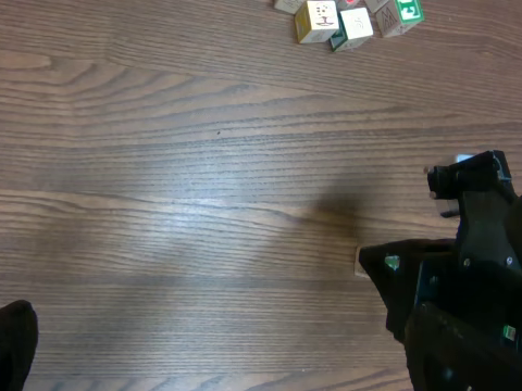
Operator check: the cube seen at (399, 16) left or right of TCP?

right

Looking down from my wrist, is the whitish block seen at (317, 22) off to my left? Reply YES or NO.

NO

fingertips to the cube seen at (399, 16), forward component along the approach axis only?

roughly 338 millimeters

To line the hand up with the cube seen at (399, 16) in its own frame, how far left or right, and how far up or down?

right by 191 millimeters, up by 80 millimeters

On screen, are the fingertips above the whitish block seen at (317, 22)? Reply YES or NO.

NO

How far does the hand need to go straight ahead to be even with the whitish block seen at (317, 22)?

roughly 311 millimeters

